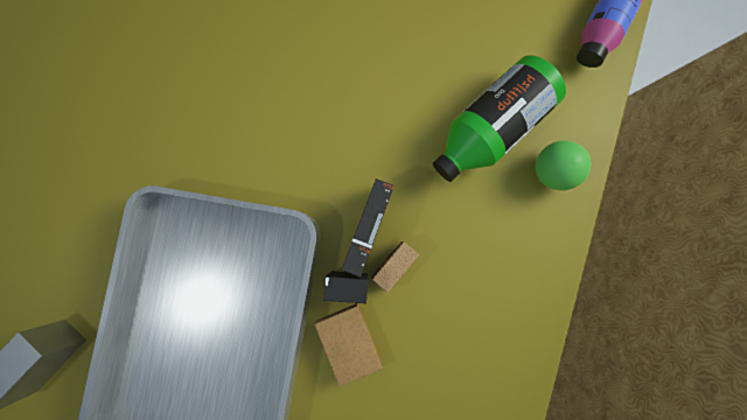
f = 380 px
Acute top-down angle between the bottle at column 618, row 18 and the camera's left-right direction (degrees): 61
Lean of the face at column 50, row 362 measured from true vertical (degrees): 0
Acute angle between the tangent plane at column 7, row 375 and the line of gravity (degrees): 90
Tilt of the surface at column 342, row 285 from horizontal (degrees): 1
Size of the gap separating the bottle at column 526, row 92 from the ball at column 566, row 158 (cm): 2.6
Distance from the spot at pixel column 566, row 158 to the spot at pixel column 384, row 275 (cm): 23.3
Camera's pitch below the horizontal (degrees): 86
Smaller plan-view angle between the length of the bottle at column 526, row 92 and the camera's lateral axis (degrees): 43
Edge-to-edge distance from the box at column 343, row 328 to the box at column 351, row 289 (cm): 1.1
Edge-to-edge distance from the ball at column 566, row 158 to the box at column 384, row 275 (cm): 16.5
